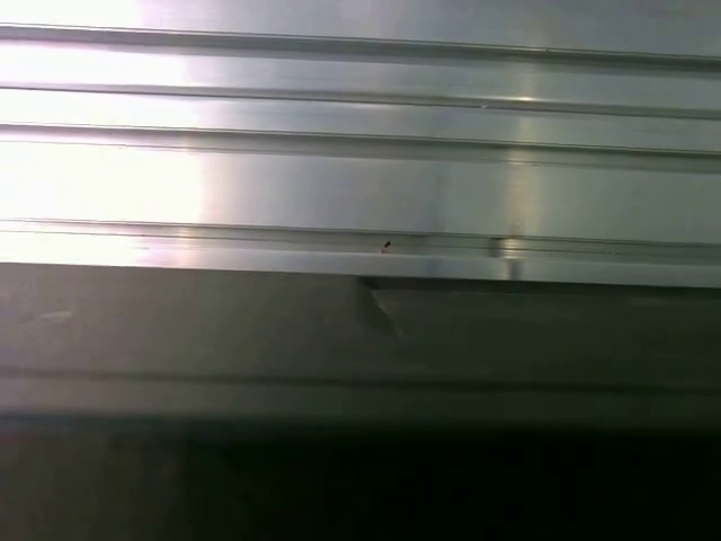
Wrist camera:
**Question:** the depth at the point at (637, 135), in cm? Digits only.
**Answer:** 18.8

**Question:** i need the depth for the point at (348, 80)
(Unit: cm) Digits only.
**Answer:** 18.2

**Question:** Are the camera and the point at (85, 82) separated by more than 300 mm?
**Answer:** no

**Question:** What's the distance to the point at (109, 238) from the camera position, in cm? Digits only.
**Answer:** 19.6

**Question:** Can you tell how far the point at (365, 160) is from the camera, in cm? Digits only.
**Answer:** 19.0

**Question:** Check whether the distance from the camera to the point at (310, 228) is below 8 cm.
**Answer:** no

